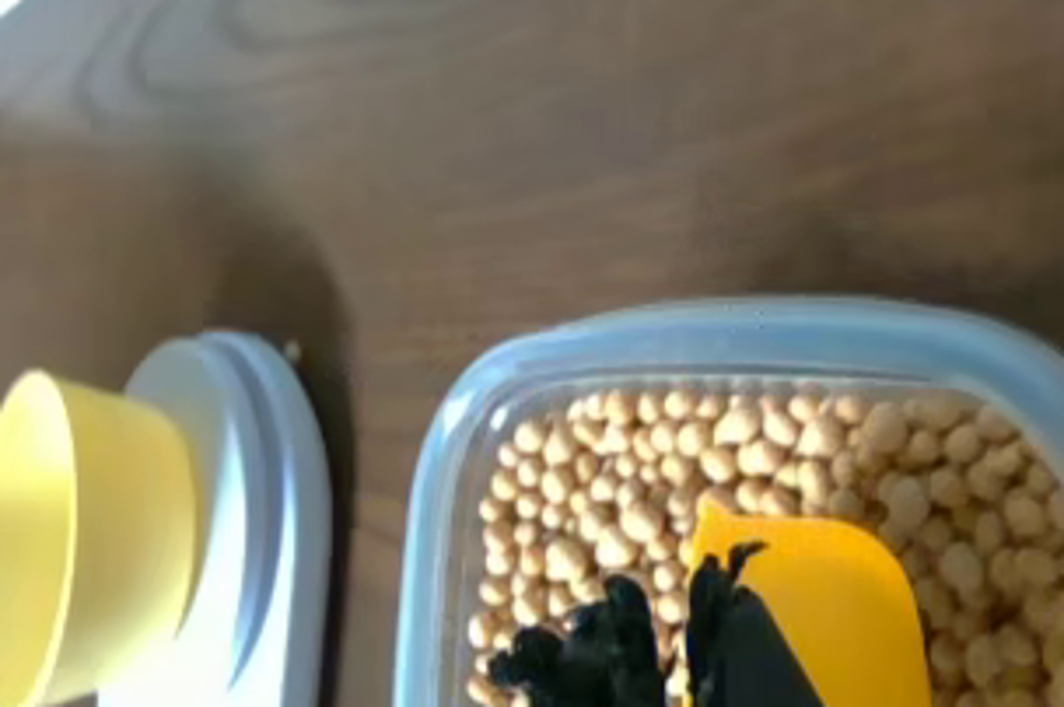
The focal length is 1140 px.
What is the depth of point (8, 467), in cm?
43.7
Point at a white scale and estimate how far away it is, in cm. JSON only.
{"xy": [211, 705], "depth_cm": 40.0}
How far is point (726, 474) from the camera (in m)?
0.214
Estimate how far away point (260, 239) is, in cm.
48.0
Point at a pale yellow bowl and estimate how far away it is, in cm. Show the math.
Pixel: (85, 537)
Opposite edges: (62, 702), (106, 393)
Span in pixels = √((106 − 62)² + (702 − 393)²) = 312 px
Real span ≈ 10.2 cm
Distance from the camera = focal length × real span / span in pixels = 1140 × 10.2 / 312 = 37.3 cm
